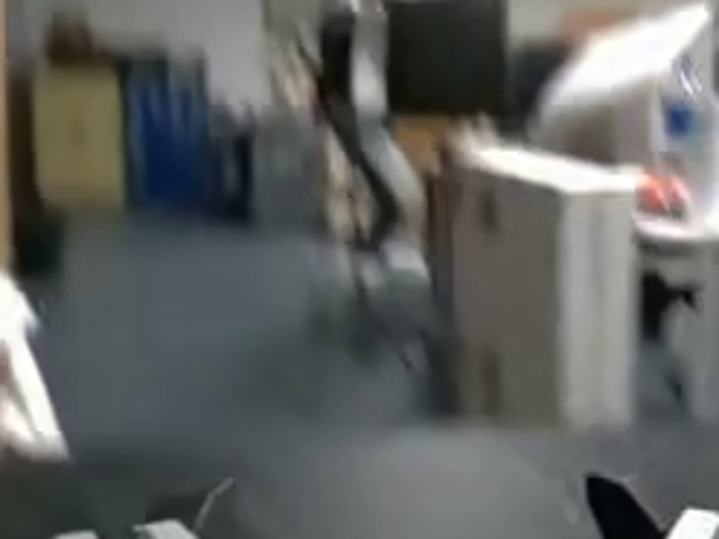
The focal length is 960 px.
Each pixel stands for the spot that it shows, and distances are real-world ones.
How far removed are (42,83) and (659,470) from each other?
23.815 ft

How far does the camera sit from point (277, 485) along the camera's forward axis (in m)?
0.58

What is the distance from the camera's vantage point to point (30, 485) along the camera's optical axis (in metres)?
0.58

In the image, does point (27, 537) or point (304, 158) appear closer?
point (27, 537)

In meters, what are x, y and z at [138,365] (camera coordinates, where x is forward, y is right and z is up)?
(3.423, -0.788, -0.342)

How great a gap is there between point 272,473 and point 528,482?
15.8 centimetres

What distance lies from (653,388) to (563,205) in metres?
1.89

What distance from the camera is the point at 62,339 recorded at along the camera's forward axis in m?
3.75

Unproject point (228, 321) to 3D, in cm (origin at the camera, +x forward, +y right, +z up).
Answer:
(400.9, -54.7, -21.9)

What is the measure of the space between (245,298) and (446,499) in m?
3.89

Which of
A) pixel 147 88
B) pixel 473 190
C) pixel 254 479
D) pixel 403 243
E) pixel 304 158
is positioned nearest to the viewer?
pixel 254 479

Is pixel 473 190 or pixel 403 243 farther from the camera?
pixel 403 243

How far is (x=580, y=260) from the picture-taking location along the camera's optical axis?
1.37m

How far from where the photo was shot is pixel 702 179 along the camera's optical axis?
1491 millimetres

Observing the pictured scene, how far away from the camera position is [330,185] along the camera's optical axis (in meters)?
6.07

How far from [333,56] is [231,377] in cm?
113.7

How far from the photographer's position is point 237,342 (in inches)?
146.41

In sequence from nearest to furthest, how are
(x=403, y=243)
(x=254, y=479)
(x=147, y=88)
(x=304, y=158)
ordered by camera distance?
(x=254, y=479)
(x=403, y=243)
(x=304, y=158)
(x=147, y=88)

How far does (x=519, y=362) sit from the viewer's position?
1608mm

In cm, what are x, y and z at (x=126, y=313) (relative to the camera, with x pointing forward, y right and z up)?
(416.5, -100.9, -19.0)

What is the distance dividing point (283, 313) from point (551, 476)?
3618 millimetres

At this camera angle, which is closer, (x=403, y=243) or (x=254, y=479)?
(x=254, y=479)

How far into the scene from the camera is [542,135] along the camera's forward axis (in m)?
2.98
